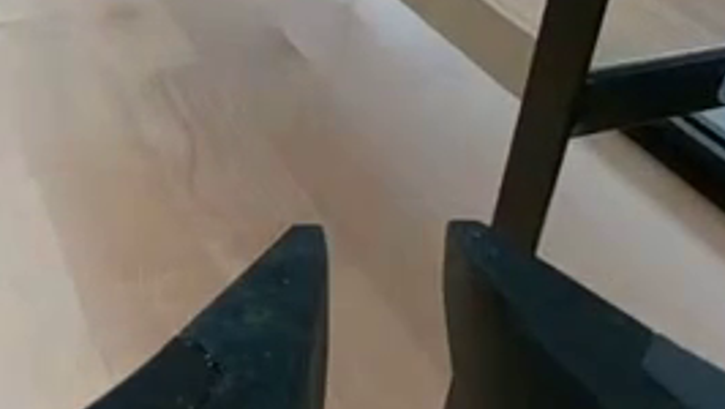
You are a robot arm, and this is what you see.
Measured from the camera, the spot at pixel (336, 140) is 14.6 inches away.
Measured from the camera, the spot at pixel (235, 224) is 12.5 inches away.
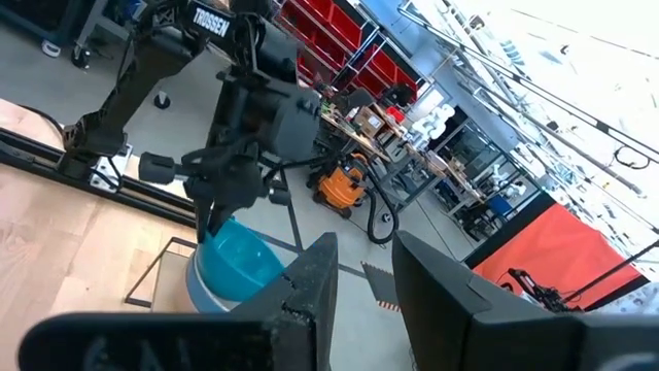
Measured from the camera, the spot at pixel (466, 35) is 192.8 inches away.
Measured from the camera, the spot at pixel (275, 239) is 101.6 inches away.
